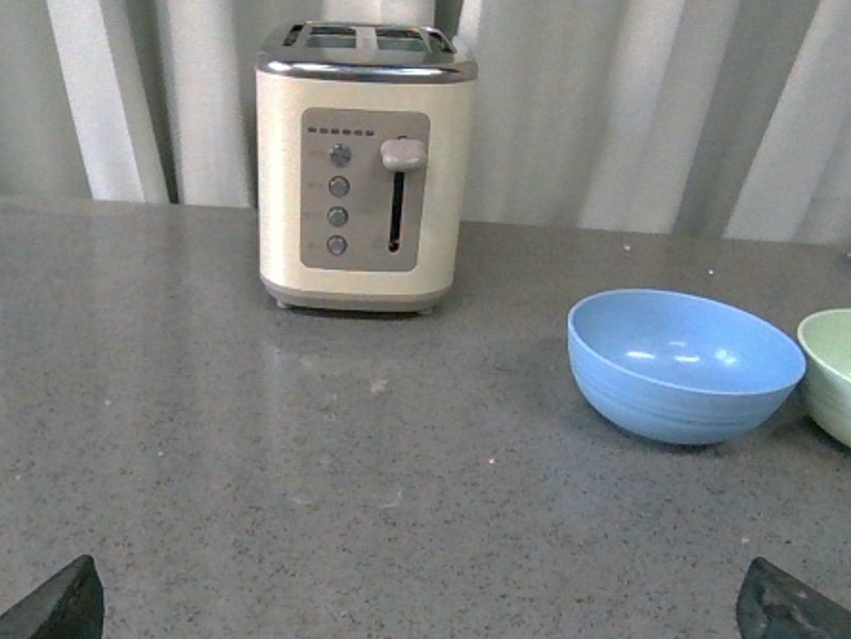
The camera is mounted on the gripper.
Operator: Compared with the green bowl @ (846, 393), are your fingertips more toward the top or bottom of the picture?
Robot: bottom
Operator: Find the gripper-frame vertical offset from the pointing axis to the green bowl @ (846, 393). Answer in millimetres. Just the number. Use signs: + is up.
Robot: -127
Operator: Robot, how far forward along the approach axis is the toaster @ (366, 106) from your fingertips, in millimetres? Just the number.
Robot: 445
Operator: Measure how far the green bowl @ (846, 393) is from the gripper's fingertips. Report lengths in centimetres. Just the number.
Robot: 42.3
